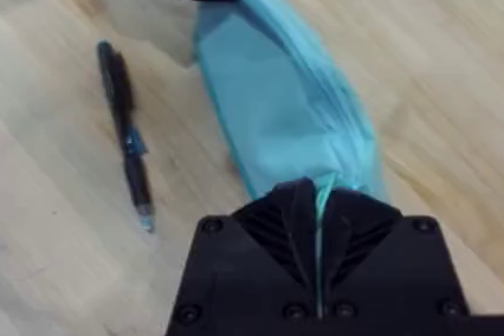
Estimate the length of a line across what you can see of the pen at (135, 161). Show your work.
Real size ≈ 14.1 cm
Endpoints: (106, 42), (152, 229)
Apparent size = √((152 - 106)² + (229 - 42)²) = 193 px
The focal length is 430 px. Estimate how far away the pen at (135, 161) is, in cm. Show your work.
Depth = focal length · real size / apparent size = 430 · 14.1 / 193 = 31.4 cm
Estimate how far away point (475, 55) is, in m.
0.352
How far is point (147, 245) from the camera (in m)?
0.287
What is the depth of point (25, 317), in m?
0.268
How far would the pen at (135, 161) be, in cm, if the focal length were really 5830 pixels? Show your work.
Depth = focal length · real size / apparent size = 5830 · 14.1 / 193 = 425.9 cm
